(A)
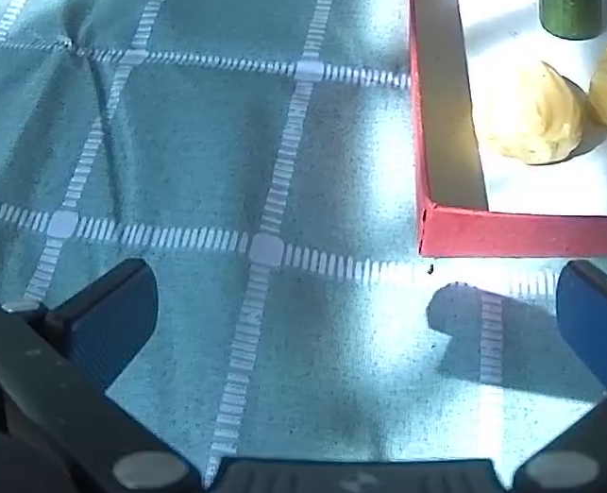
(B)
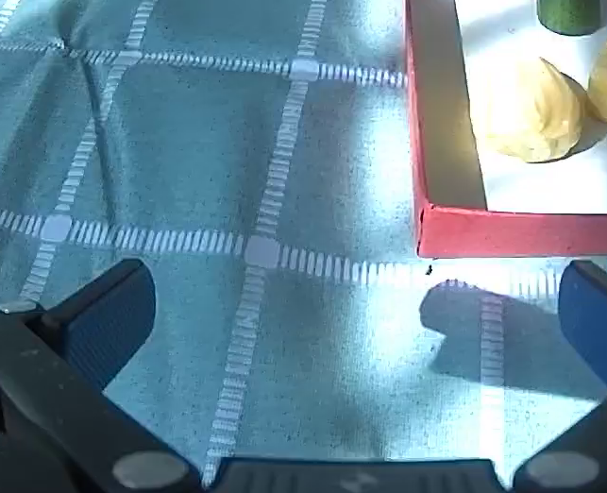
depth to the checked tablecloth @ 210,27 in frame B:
34.4 cm
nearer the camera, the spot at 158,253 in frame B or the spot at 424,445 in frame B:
The spot at 424,445 in frame B
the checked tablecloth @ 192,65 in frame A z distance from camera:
33.3 cm
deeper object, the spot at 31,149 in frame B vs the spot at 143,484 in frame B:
The spot at 31,149 in frame B
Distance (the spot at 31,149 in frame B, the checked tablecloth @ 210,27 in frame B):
11.1 cm
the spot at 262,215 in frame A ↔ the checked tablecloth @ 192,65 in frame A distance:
9.7 cm
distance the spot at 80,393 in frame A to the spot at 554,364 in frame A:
20.6 cm
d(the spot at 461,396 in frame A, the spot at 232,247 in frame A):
10.3 cm
